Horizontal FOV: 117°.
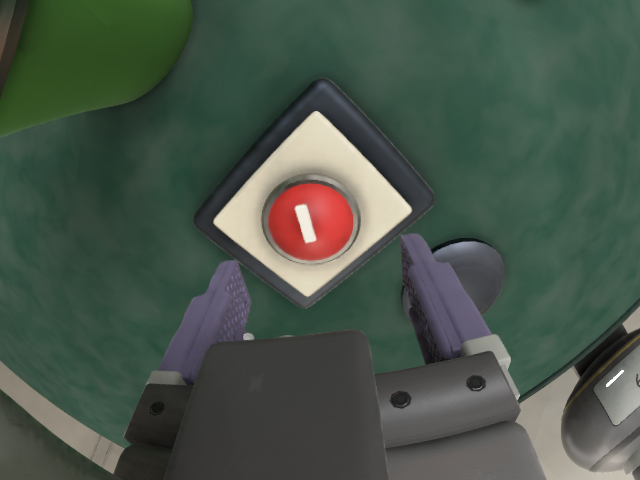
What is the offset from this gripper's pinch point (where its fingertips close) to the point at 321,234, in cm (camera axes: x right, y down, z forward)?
(0.0, -1.9, 0.8)

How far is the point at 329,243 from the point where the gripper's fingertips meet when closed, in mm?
20

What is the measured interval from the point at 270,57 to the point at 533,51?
182 mm

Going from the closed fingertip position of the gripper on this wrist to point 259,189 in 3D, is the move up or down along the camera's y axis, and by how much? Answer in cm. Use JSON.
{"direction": "up", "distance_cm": 4.5}

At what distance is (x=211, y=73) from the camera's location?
169 millimetres

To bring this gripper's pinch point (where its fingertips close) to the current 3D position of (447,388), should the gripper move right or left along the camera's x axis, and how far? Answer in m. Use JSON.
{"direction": "right", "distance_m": 0.028}

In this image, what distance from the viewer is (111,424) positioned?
405 millimetres

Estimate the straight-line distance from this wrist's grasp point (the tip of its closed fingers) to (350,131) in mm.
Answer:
79

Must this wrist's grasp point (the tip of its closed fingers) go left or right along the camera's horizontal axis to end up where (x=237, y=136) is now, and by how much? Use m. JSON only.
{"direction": "left", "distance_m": 0.054}

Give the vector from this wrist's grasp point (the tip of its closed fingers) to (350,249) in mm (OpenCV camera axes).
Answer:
(19, -10, 41)

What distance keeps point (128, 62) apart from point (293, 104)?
93 millimetres

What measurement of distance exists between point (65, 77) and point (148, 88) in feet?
0.30

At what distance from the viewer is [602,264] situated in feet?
0.80

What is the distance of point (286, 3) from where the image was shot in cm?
15.0

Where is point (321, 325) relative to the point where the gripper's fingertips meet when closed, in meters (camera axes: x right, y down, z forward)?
(0.001, 0.059, 0.111)

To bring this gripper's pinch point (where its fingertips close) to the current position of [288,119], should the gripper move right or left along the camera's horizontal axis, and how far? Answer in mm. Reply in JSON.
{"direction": "left", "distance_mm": 18}

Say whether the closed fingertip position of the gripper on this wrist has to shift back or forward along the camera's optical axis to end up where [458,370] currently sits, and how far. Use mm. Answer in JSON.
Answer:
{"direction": "back", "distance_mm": 94}

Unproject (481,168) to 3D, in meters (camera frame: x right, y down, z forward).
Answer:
(0.116, -0.051, 0.200)

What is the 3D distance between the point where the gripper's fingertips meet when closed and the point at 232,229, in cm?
6.9

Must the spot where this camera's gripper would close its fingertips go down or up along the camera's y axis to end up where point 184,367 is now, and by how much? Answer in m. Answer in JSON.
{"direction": "down", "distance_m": 0.027}
